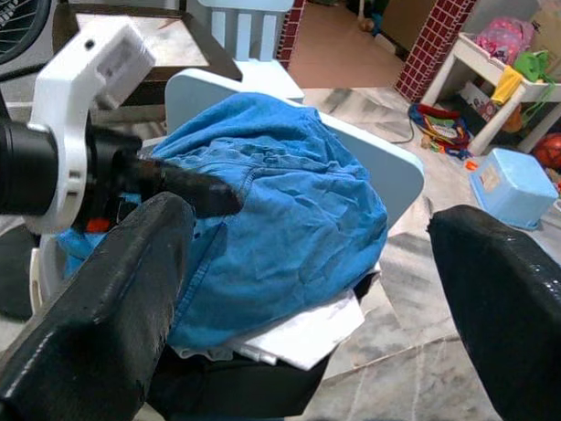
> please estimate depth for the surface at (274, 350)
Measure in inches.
That's 12.0 inches.
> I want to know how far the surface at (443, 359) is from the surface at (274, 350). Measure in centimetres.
My estimate is 93.7 centimetres.
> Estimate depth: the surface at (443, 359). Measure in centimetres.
105.3 centimetres, roughly.
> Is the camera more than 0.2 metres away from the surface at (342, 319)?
Yep
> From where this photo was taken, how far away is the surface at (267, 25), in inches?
50.6 inches or so.
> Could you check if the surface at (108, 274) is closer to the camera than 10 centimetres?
Yep
